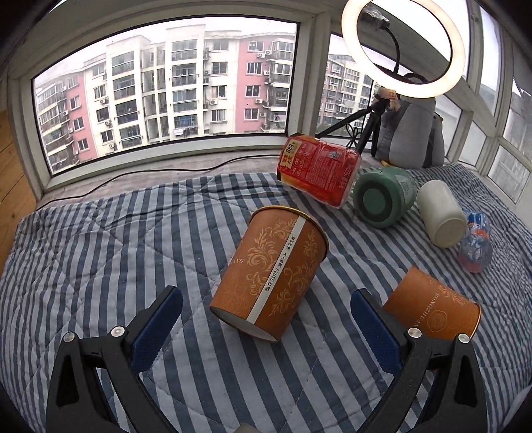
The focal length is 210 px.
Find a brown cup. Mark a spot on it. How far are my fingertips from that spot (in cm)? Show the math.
Where the fingertips would meet: pixel (267, 280), depth ~ 13.1 cm
Brown cup: pixel (281, 250), depth ~ 13.4 cm
Forward = object depth - fingertip depth = 13.4 - 13.1 = 0.3 cm
Right of the fingertips ~ 1.0 cm
Down from the fingertips ~ -2.0 cm
Straight-line distance = sqrt(forward**2 + right**2 + down**2) = sqrt(0.3**2 + 1.0**2 + (-2.0)**2) = 2.3 cm
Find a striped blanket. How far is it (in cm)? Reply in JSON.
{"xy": [300, 384], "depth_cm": 11.9}
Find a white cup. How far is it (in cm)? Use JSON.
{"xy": [442, 214], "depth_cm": 21.3}
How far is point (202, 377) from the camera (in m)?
0.117
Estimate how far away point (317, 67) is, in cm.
33.3
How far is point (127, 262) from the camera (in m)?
0.181
